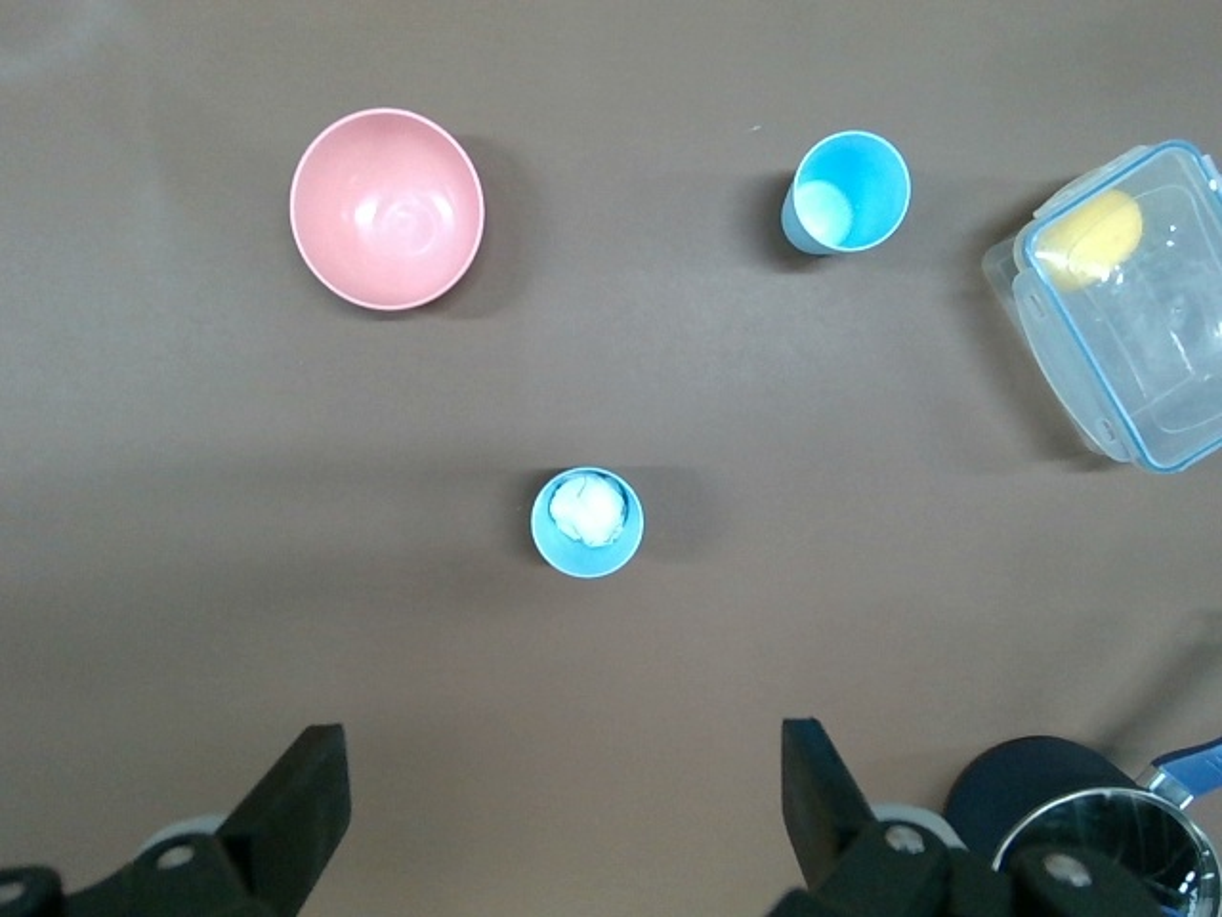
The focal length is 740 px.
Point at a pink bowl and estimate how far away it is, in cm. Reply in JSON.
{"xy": [388, 195], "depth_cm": 54.1}
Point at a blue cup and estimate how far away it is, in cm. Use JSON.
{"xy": [850, 191], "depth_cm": 53.8}
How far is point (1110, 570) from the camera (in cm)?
59.1
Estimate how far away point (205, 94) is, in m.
0.55
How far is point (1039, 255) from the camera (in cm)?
50.0
